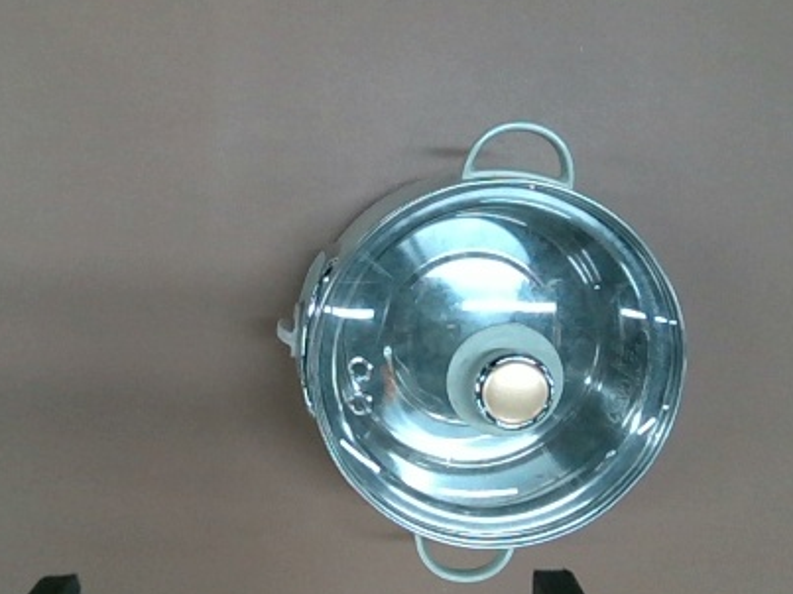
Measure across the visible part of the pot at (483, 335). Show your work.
Actual span ≈ 24.5 cm
Edges: (334, 461), (648, 252)
Span in the image = √((648 - 334)² + (461 - 252)²) = 377 px
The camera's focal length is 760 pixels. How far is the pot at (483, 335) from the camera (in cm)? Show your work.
Depth = focal length × actual span / span in the image = 760 × 24.5 / 377 = 49.4 cm
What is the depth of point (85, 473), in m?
0.627
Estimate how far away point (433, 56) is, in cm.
58.5
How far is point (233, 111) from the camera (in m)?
0.587
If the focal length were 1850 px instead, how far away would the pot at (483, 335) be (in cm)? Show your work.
Depth = focal length × actual span / span in the image = 1850 × 24.5 / 377 = 120.2 cm
